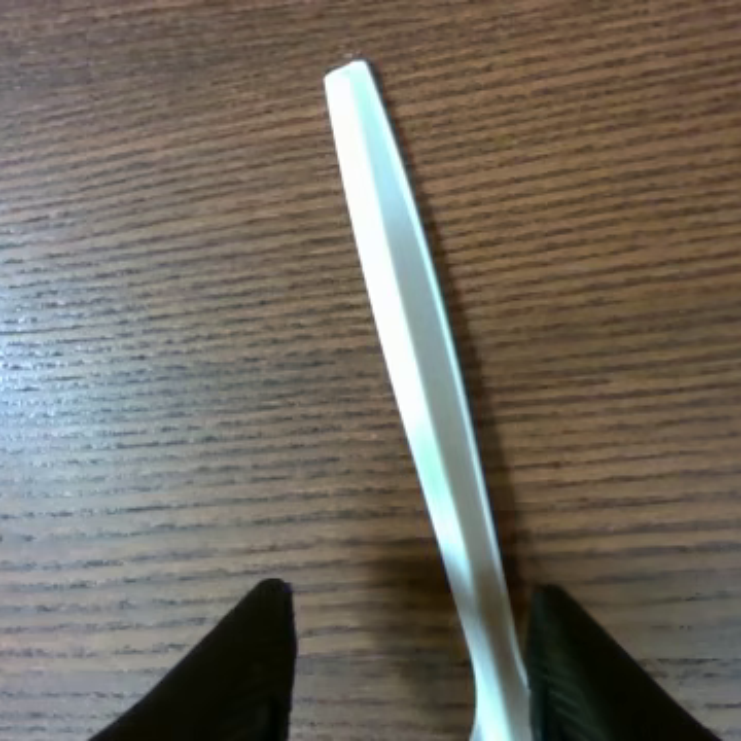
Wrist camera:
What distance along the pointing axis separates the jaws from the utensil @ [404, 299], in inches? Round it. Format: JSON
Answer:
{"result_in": 1}
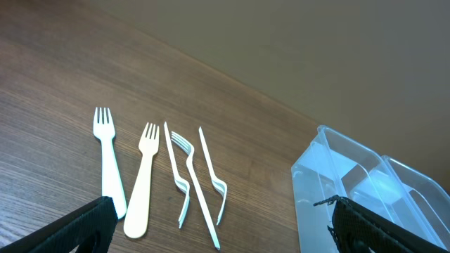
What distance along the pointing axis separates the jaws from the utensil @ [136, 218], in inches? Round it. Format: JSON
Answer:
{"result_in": 4}
